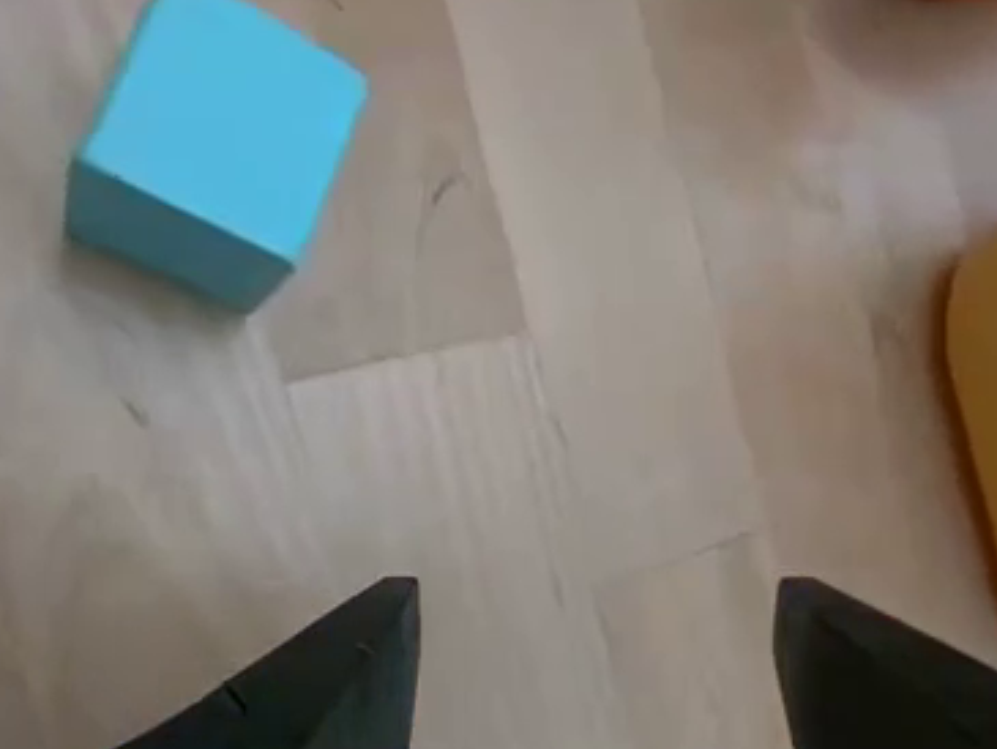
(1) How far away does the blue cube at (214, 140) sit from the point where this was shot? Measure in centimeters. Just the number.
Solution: 11.2
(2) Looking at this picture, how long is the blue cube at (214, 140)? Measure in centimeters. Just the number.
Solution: 4.0
